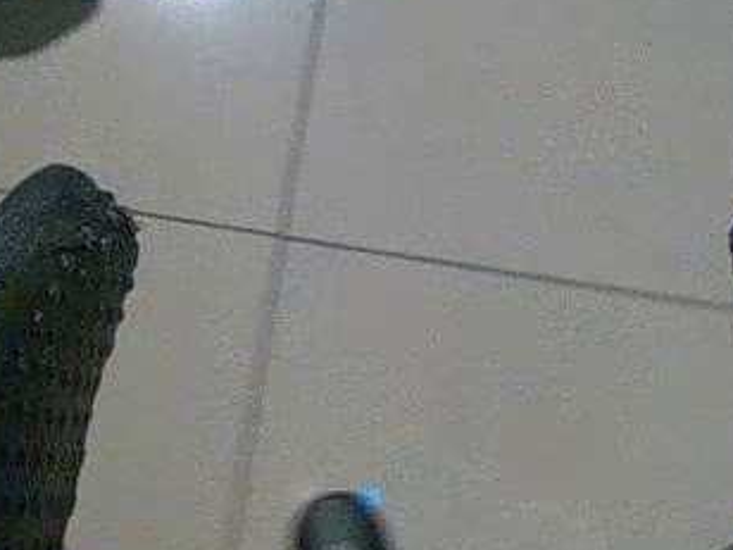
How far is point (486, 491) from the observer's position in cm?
67.7

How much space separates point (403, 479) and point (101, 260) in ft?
1.96

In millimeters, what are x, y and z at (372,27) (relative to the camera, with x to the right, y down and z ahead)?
(4, -186, 711)

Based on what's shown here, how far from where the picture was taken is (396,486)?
0.67 metres

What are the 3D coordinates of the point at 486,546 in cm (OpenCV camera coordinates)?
(8.0, 18.0, 67.5)

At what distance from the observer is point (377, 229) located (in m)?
0.69

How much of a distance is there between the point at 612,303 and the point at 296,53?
29.1 centimetres

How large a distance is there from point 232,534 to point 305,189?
240 mm

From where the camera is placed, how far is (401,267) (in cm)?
68.7

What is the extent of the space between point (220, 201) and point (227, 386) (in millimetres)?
130

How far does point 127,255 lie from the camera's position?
3.98 inches

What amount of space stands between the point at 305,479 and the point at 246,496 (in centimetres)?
4.2

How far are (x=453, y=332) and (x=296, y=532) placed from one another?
0.17 m

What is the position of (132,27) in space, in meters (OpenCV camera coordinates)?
(-0.175, -0.184, 0.703)

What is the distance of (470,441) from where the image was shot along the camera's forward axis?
678mm

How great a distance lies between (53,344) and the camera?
0.269 feet

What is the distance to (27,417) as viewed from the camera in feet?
0.25

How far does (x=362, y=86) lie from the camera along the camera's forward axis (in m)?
0.71
